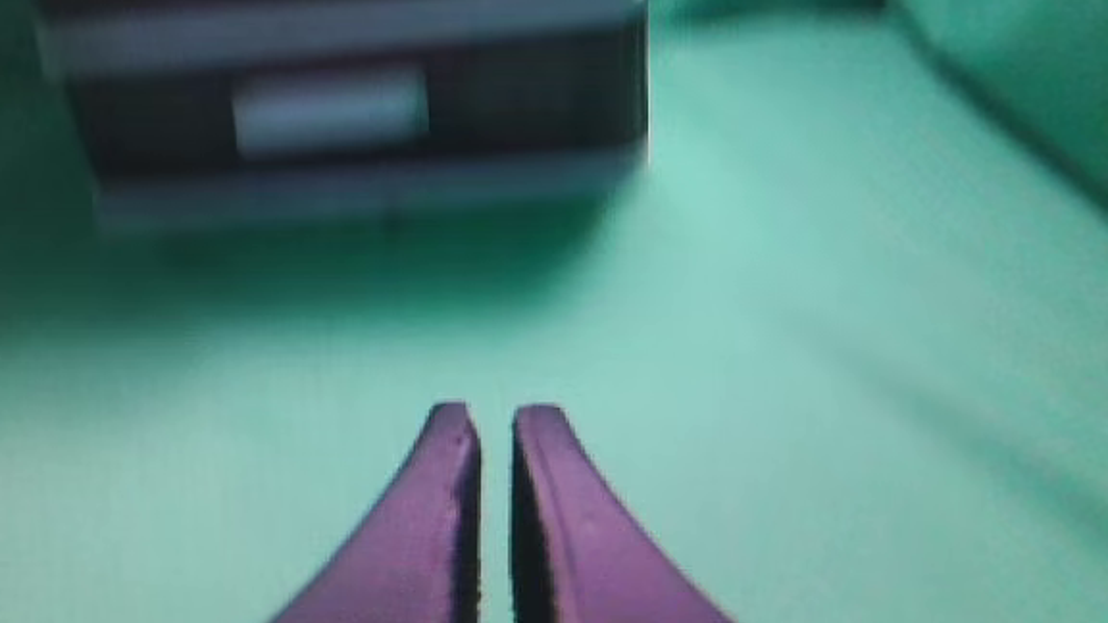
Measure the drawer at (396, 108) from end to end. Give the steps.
Real size ≈ 31.6 cm
Endpoints: (85, 142), (645, 81)
Apparent size = √((645 - 85)² + (142 - 81)²) = 563 px
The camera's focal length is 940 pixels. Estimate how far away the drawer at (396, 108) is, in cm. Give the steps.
Distance = focal length × real size / apparent size = 940 × 31.6 / 563 = 52.8 cm
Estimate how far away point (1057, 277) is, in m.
0.396
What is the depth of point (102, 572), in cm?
33.9
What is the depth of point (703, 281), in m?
0.427
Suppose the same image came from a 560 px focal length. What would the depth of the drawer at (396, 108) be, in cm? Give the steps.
Distance = focal length × real size / apparent size = 560 × 31.6 / 563 = 31.4 cm
